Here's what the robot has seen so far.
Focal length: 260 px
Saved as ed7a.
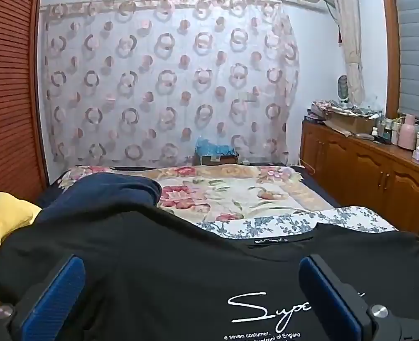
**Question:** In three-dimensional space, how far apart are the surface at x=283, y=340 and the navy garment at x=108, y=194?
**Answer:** 30.7 cm

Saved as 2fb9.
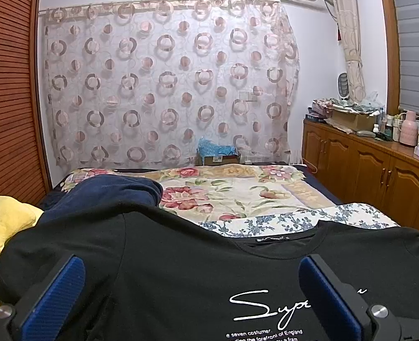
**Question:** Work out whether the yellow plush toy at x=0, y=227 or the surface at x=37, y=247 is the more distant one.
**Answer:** The yellow plush toy at x=0, y=227

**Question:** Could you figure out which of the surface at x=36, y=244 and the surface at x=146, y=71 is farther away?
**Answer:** The surface at x=146, y=71

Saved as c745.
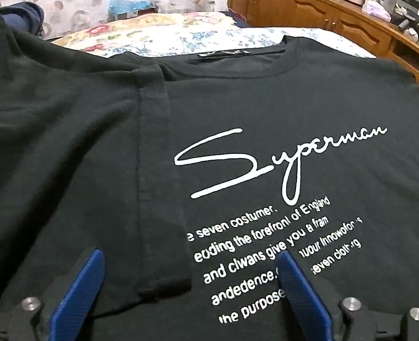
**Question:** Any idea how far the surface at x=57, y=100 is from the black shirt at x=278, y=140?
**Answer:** 15.9 cm

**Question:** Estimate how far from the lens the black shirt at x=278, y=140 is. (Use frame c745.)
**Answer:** 17.6 cm

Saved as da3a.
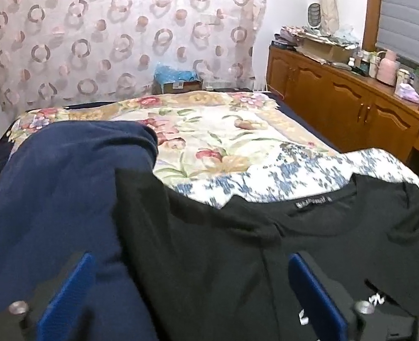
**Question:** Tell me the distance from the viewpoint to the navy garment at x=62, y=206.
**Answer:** 17.2 cm

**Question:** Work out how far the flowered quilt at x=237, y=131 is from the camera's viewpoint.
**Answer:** 109.3 cm

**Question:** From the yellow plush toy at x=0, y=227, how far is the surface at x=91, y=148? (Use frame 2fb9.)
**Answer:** 174.2 cm

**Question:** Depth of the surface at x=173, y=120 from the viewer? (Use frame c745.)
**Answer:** 17.9 cm

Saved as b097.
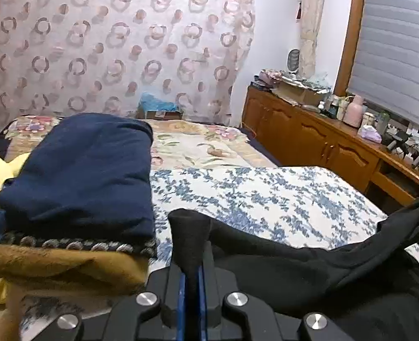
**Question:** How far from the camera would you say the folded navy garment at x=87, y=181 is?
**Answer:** 25.2 cm

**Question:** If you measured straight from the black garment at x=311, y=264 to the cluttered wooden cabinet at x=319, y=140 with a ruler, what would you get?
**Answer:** 164.6 cm

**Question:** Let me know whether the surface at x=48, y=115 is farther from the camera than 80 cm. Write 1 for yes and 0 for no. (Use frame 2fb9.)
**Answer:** 1

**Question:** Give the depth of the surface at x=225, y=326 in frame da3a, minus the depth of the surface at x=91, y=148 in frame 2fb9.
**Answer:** -190.6 cm

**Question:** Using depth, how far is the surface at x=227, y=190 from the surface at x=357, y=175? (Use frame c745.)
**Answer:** 9.8 cm

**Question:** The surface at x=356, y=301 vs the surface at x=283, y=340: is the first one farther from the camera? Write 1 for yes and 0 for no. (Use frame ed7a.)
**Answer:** 0

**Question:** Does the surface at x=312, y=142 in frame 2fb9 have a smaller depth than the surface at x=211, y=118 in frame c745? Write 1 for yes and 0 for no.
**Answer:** 0

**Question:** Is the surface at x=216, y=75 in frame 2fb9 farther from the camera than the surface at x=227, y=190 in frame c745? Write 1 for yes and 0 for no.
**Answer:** 1

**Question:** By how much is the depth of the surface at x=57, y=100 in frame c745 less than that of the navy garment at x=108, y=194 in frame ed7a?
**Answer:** 20.5 cm

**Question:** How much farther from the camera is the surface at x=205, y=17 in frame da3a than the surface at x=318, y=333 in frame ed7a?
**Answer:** 153.4 cm

